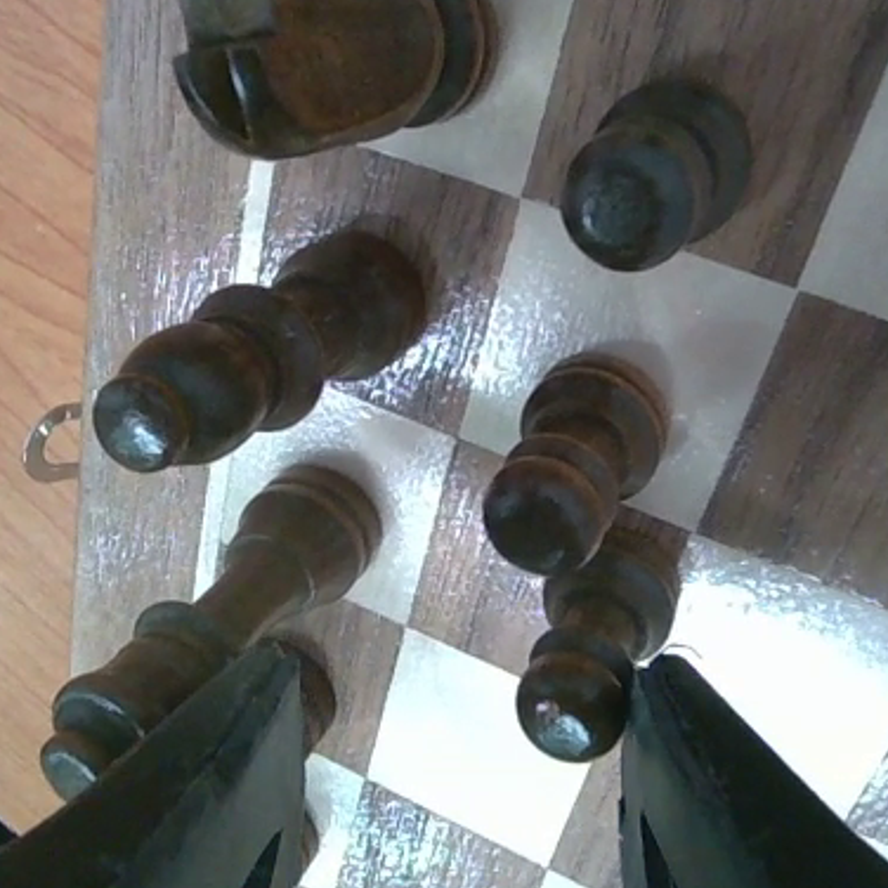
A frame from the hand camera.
**Question:** What movement along the gripper's own three axes takes its tips to the brown chessman located at 327,46? Give it in m. Reply in plain English.
**Answer:** 0.011 meters to the left, 0.064 meters up and 0.001 meters forward in the gripper frame.

**Question:** In the end effector frame, what up/down move lines me up with the dark brown pawn located at 589,452? Give it in m. Answer in a sentence.
**Answer:** Go 0.028 meters up.

**Question:** How far does the camera sit from the dark brown pawn located at 589,452? Give it in m. Tell me briefly.
**Answer:** Maybe 0.086 meters.

**Question:** What direction, left or right, puts the gripper in line with the dark brown pawn located at 589,452? Tell me briefly.
**Answer:** Right, as far as I can tell.

